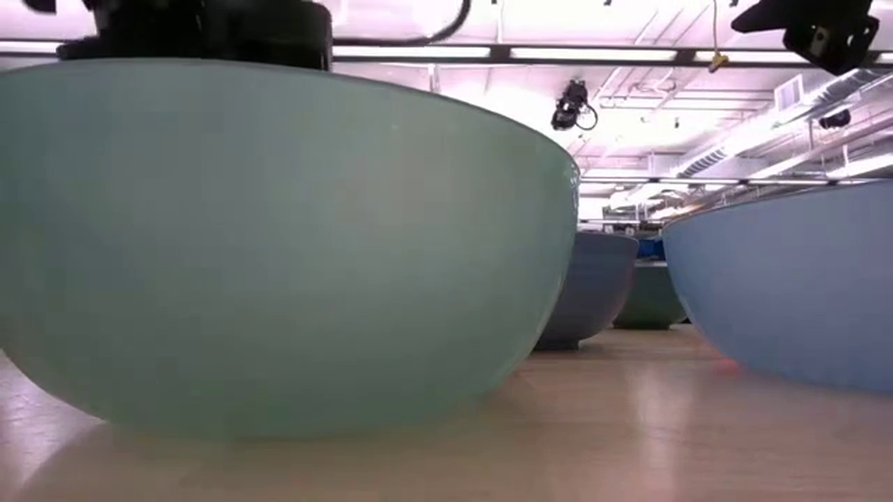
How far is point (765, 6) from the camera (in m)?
0.295
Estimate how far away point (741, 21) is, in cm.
29.4
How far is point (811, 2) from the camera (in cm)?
28.8
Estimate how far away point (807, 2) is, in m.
0.289
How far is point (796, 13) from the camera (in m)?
0.286
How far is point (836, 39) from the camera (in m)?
0.337
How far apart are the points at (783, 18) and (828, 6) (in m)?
0.025
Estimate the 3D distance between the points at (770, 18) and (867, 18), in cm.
8.4
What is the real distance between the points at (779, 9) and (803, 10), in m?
0.013
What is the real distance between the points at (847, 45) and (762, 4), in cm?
7.5
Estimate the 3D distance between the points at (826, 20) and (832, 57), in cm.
6.4
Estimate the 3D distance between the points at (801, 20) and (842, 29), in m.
0.037
